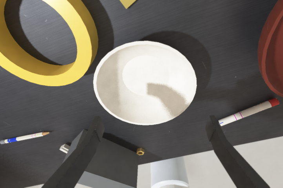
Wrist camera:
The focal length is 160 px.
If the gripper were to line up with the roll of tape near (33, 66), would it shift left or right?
left
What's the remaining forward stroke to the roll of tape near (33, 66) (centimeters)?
5.1
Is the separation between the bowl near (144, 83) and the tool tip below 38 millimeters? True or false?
False
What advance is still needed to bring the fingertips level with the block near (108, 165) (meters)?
0.019
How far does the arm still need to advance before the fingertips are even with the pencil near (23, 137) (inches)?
2.1
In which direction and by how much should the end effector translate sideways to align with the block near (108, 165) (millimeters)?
72 left
